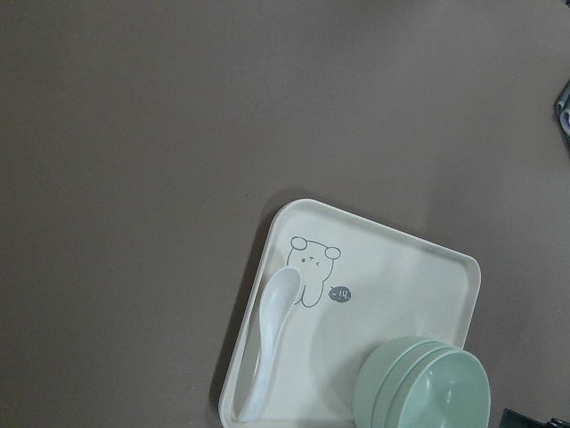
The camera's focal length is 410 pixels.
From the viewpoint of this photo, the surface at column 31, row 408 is 28.8 centimetres away.
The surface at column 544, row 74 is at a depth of 55.3 centimetres.
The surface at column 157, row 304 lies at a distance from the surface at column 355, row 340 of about 21.4 centimetres.
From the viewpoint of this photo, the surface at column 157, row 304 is 32.5 centimetres away.
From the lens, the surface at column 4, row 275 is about 27.2 centimetres away.
